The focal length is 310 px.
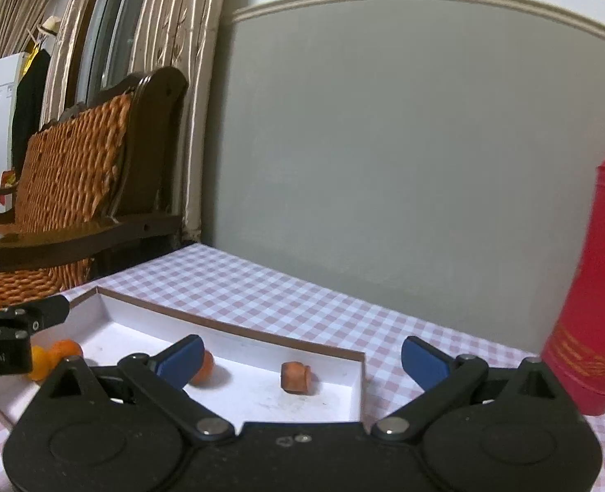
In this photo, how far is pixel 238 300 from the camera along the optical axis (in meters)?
0.436

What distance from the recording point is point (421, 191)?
44.4 cm

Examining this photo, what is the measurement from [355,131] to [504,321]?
0.395 meters

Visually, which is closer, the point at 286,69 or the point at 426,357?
the point at 426,357

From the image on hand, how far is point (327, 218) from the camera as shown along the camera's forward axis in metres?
0.540

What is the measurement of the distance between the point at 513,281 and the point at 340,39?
499 millimetres

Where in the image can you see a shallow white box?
(354, 391)

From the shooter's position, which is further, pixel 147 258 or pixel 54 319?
pixel 147 258

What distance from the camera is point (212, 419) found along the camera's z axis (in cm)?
5.6

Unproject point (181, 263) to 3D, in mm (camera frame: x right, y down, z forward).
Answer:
(-227, 30, 542)

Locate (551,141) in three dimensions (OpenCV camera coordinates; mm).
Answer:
(361, -161, 317)

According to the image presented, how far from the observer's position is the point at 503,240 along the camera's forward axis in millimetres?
387

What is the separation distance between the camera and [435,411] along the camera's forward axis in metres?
0.058

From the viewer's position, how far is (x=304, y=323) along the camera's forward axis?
40.0 cm

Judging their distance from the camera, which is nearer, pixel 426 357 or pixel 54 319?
pixel 426 357

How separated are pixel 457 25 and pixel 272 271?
1.777 ft

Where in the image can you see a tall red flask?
(599, 274)

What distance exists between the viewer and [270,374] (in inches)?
11.43

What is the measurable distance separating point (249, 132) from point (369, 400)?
0.534 meters
